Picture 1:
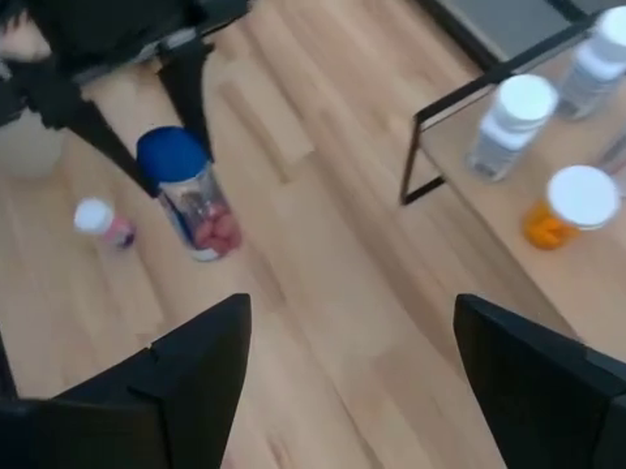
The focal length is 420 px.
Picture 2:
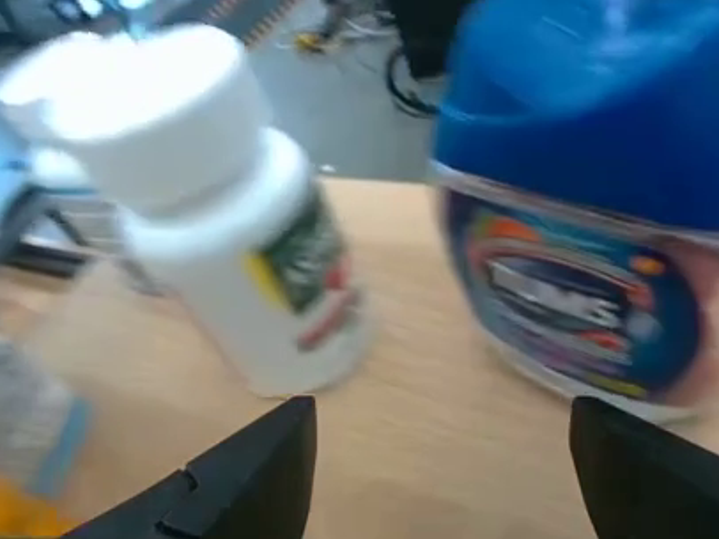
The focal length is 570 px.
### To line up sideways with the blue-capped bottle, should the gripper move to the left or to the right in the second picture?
right

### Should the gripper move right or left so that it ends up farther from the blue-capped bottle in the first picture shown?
right

